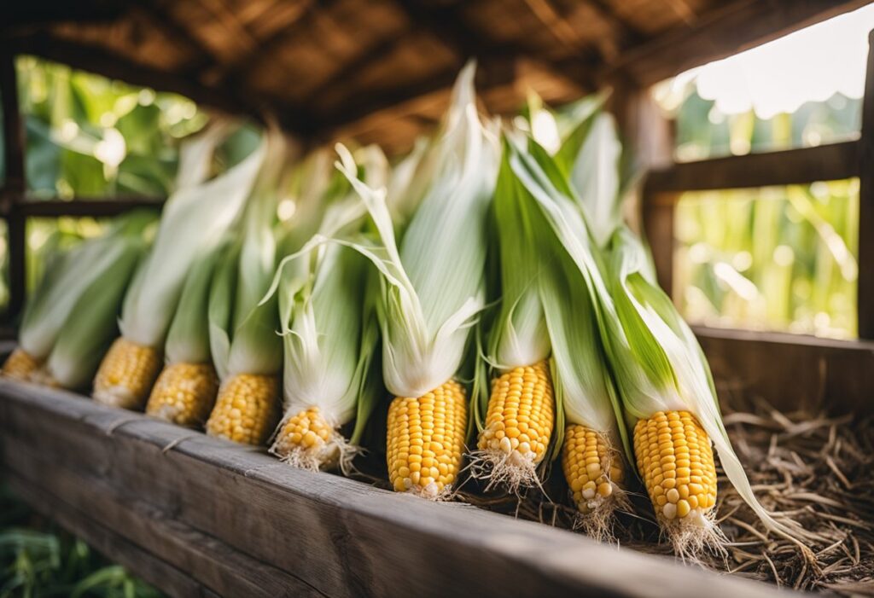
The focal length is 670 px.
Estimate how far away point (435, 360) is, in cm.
46.7
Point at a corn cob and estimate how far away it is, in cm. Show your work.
Pixel: (518, 423)
Endpoints: (506, 481), (531, 366)
Size in the image = sqrt((531 - 506)**2 + (481 - 366)**2) = 118 px
Physical size ~ 7.5 cm
Distance from the camera = focal length * physical size / size in the image = 670 * 7.5 / 118 = 42.6 cm
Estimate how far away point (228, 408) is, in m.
0.52
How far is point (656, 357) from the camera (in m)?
0.43
